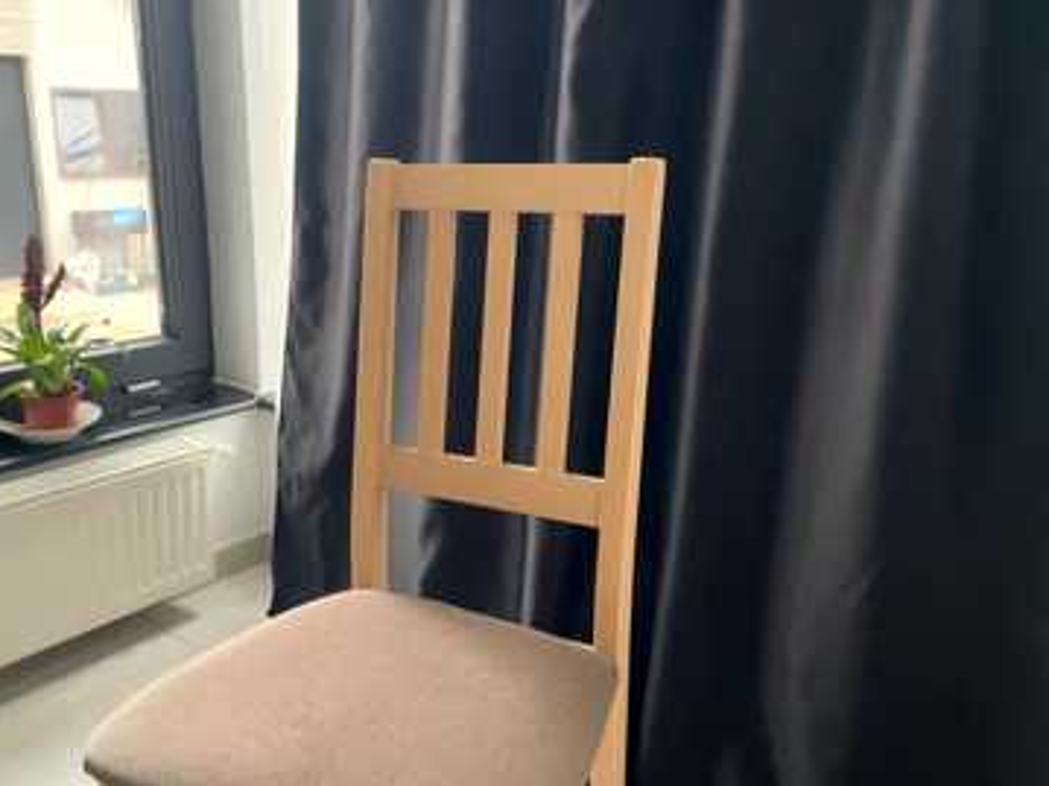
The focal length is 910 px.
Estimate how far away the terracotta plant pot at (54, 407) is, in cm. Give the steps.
Endpoints: (21, 401), (79, 401)
Physical size ≈ 11.1 cm
Apparent size = 79 - 21 = 58 px
Depth = focal length × physical size / apparent size = 910 × 11.1 / 58 = 174.2 cm
